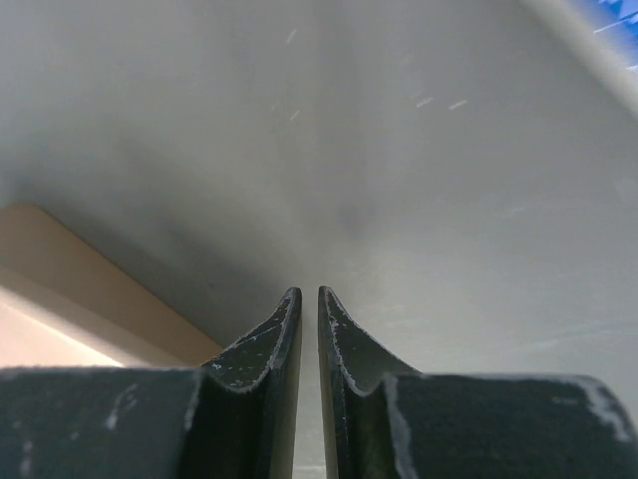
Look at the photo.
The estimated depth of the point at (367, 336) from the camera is 3.8 in.
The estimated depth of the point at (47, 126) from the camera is 7.0 in.
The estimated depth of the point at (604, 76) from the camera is 5.1 in.
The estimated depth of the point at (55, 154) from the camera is 7.2 in.
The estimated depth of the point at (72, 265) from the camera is 6.9 in.
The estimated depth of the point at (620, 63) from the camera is 4.9 in.
